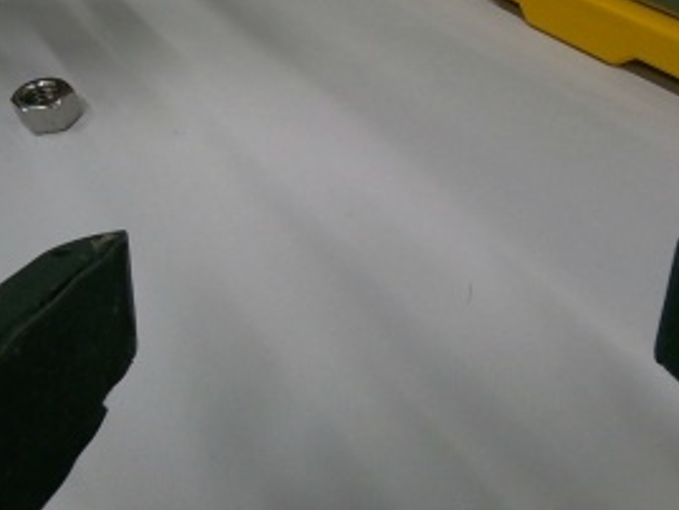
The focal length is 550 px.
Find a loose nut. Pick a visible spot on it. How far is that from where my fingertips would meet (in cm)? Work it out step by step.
Where the fingertips would meet: at (383, 241), depth ≈ 11.2 cm
Loose nut: at (44, 104), depth ≈ 20.7 cm
Forward = object depth − fingertip depth = 20.7 − 11.2 = 9.5 cm
Right of the fingertips ≈ -12.1 cm
Down from the fingertips ≈ -4.6 cm
Distance = √(forward² + right² + down²) = √(9.5² + (-12.1)² + (-4.6)²) = 16.1 cm
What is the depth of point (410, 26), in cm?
27.5
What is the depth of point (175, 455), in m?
0.132
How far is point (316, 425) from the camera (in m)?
0.137
